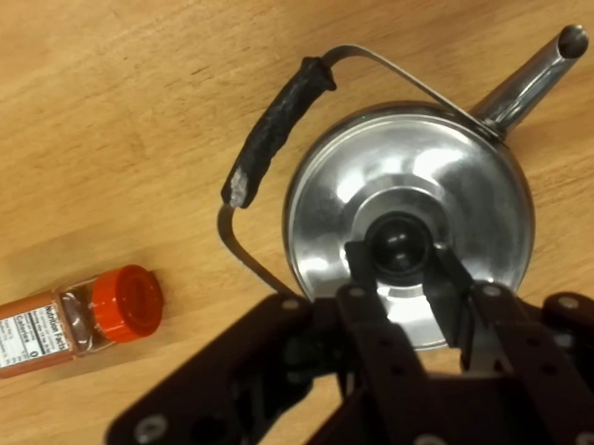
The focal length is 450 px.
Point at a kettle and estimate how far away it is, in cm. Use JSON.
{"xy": [412, 165], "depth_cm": 17.2}
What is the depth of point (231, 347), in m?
0.101
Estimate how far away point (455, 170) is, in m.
0.169
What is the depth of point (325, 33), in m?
0.254
